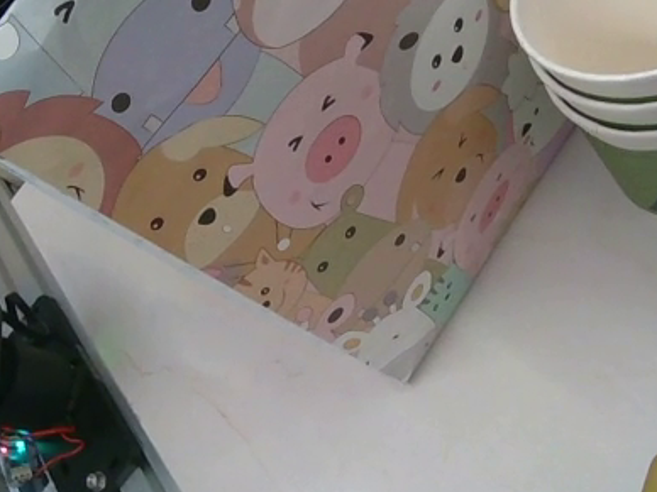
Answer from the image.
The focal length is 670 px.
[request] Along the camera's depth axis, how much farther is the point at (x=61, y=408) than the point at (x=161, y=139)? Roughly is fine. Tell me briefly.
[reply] 0.27 m.
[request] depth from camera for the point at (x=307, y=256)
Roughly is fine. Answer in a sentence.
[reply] The camera is 0.26 m from the point at (x=307, y=256).
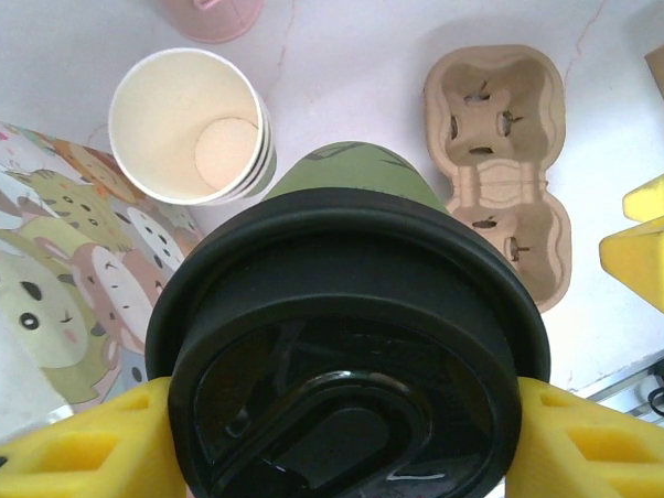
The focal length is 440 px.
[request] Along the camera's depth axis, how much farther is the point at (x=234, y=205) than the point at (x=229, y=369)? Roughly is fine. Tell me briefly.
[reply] 0.31 m.
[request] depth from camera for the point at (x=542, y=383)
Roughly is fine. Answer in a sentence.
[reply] The camera is 0.09 m from the point at (x=542, y=383).
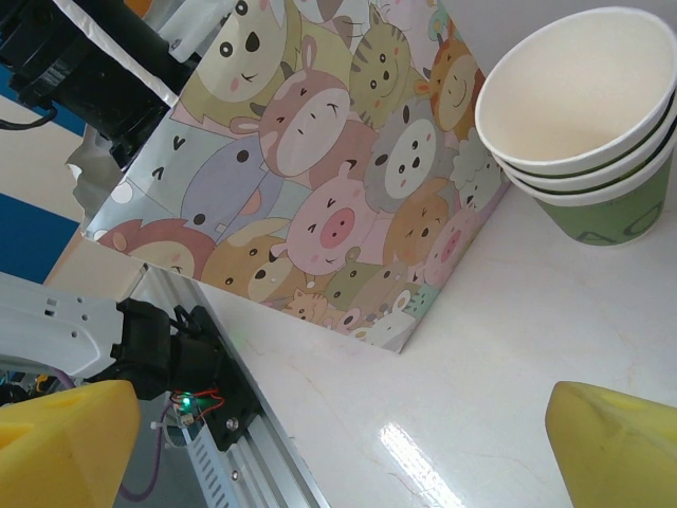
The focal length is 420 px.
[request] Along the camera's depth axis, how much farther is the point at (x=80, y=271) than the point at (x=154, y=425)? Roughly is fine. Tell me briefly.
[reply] 0.15 m.
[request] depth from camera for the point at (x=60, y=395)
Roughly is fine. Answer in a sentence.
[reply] The camera is 0.08 m from the point at (x=60, y=395).
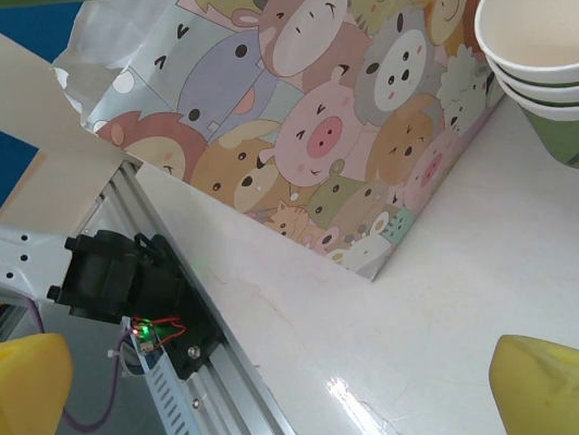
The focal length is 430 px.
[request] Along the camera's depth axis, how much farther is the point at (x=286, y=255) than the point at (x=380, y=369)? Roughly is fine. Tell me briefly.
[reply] 0.10 m.
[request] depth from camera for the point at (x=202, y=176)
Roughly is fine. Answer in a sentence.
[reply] The camera is 0.22 m from the point at (x=202, y=176).
